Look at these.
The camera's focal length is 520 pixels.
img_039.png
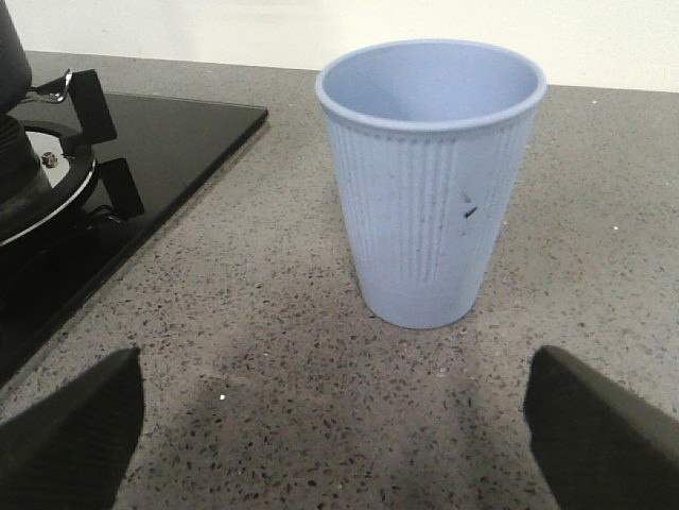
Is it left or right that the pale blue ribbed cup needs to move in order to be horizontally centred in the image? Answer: left
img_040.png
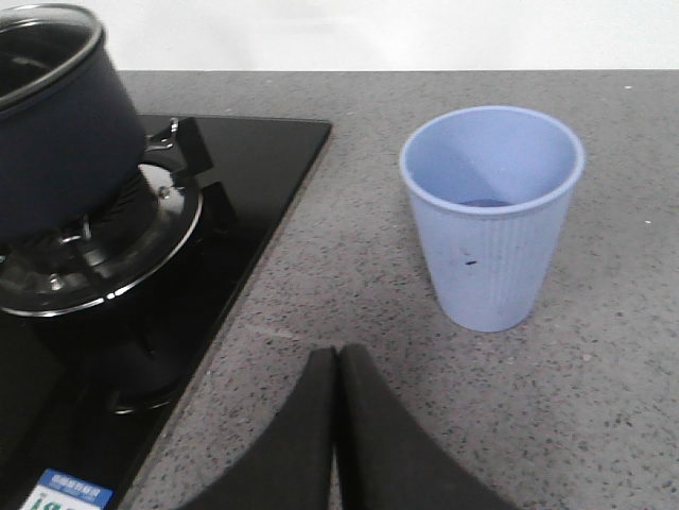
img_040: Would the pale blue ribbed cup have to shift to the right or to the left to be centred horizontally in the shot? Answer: left
